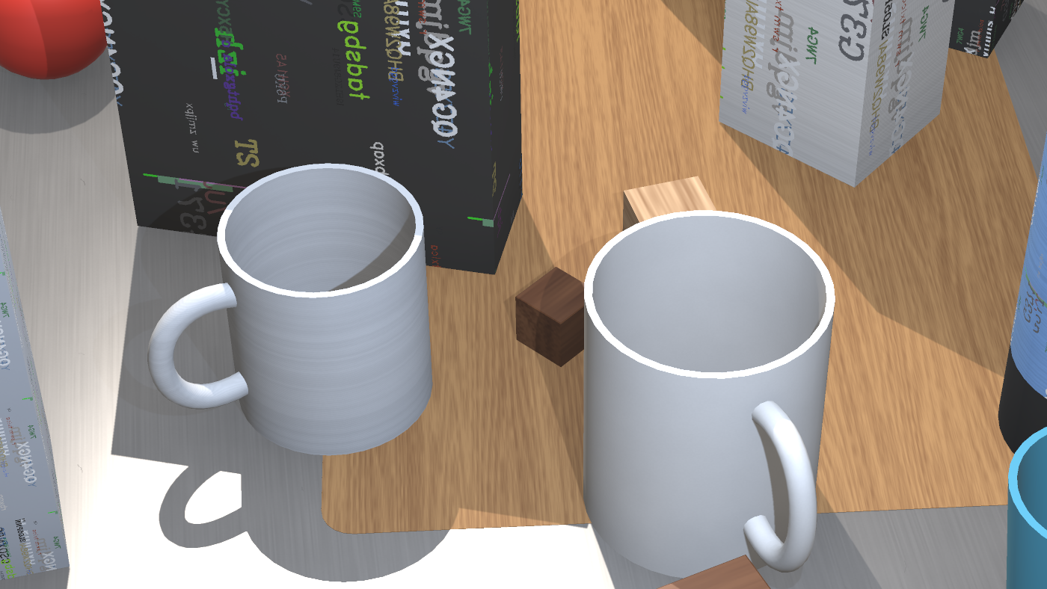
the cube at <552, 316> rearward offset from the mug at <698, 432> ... 125 millimetres
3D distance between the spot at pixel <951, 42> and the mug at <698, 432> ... 371 millimetres
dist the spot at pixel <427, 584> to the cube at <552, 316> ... 132 millimetres
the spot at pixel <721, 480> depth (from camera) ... 837 millimetres
